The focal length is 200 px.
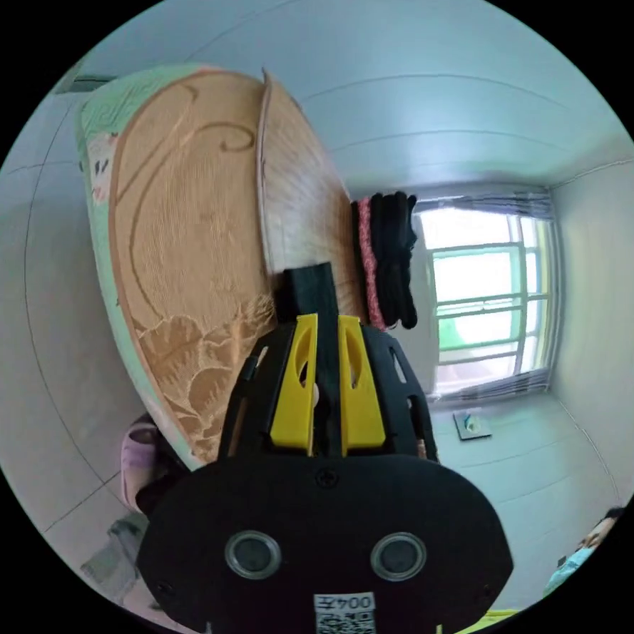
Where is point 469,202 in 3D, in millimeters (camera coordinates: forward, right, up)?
(2812, 2912, 2247)

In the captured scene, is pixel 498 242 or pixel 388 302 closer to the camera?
pixel 388 302

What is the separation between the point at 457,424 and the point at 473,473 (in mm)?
1343

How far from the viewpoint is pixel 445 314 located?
3582 millimetres

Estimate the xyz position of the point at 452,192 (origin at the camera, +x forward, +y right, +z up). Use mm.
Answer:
(2837, 2524, 2369)

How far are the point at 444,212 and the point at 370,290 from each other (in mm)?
3426

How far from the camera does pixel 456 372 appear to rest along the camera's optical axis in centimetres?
373.1

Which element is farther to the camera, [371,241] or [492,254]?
[492,254]

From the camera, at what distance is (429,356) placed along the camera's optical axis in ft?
12.441

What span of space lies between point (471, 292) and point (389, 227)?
137.65 inches

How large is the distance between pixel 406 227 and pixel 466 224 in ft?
11.140

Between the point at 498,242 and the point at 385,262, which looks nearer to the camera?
the point at 385,262

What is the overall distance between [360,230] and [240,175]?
103.1 cm

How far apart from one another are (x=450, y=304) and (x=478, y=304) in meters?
0.646

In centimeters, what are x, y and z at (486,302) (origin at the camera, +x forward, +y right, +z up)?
(323.3, 348.7, 33.4)

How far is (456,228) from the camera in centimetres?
313.2

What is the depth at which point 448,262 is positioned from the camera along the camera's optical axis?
3.358 meters

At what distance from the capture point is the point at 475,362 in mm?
3550

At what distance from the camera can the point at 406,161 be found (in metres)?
2.095

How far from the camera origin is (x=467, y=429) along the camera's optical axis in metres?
3.035

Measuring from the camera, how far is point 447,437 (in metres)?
3.102
